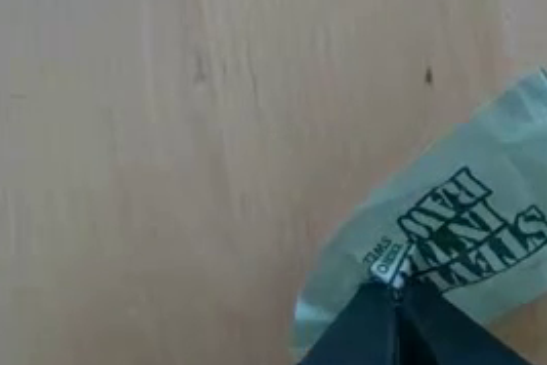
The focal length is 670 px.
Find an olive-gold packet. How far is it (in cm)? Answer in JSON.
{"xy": [494, 224], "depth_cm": 9.7}
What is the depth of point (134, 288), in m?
0.100
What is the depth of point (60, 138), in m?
0.101
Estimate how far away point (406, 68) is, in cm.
9.8
